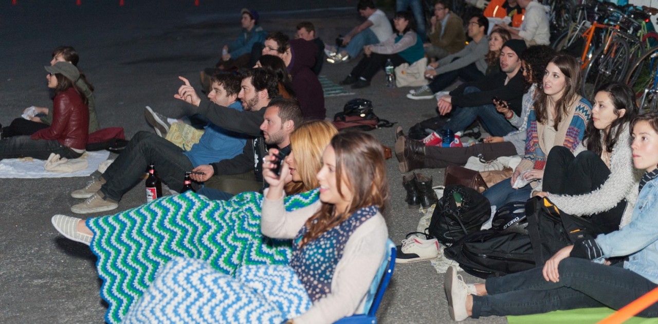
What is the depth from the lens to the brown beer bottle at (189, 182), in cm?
541.0
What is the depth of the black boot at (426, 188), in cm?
595.3
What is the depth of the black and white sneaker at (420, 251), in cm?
495.3
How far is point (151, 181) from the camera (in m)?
5.660
